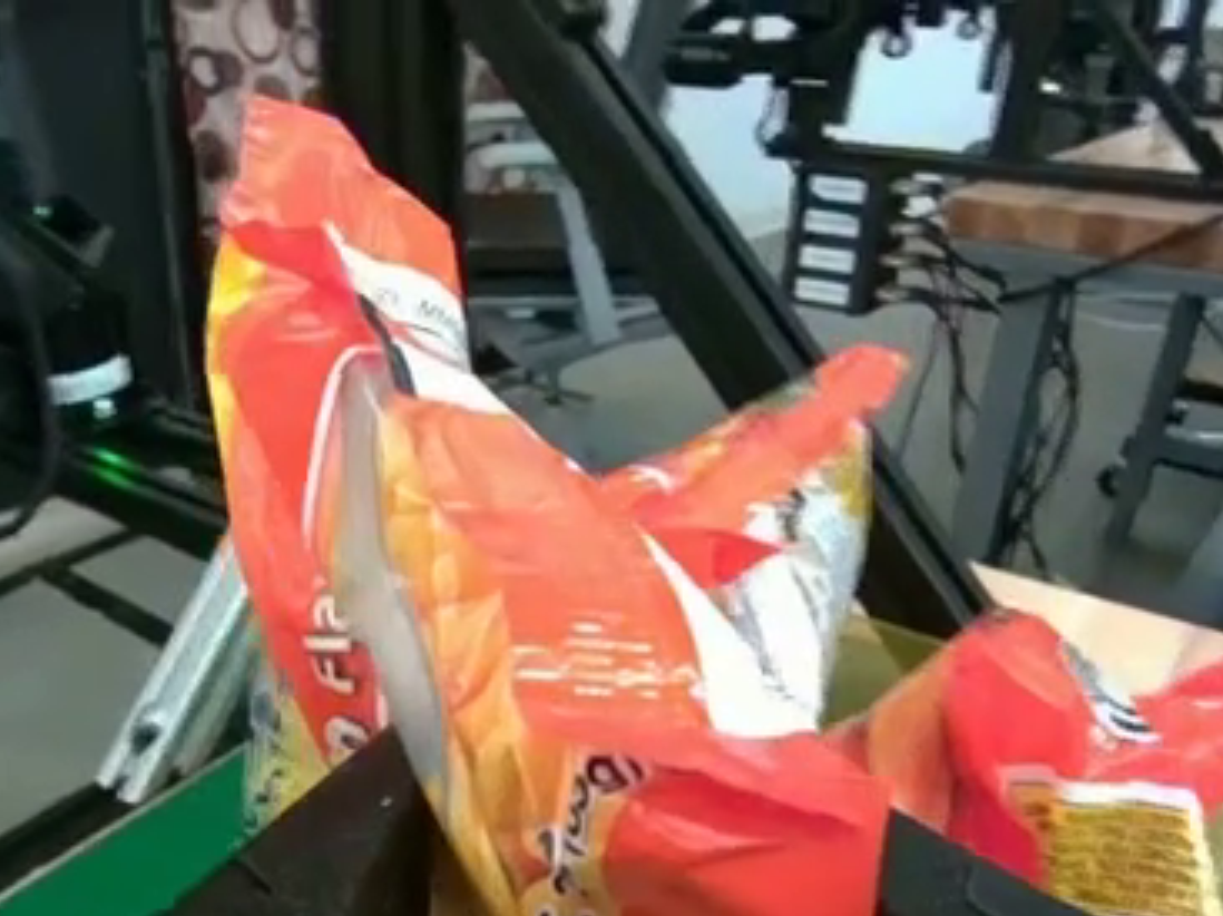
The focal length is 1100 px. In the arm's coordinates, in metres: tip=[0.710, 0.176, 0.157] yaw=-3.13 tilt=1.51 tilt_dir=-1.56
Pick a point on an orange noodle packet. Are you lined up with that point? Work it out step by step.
Orange noodle packet: pixel (563, 670)
Where the gripper would land if lowered vertically: (594, 786)
Error right in the picture: about -0.006 m
Error up in the picture: about -0.022 m (measured in the arm's xy plane; from this camera angle, the point appears above the landing spot)
Picture right, in the arm's axes = (cos(yaw), sin(yaw)) = (cos(-3.13), sin(-3.13)) = (-1.000, -0.012)
Picture up, in the arm's axes = (-sin(yaw), cos(yaw)) = (0.012, -1.000)
Move = error right * picture right + error up * picture up = -0.006 * (-1.000, -0.012) + (-0.022) * (0.012, -1.000) = (0.006, 0.022) m
Target = tip + move = (0.710, 0.176) + (0.006, 0.022) = (0.716, 0.198) m
Distance to move = sqrt(0.006^2 + 0.022^2) = 0.023 m
Lined up (within 0.02 m)? 0.023 >= 0.02, so no
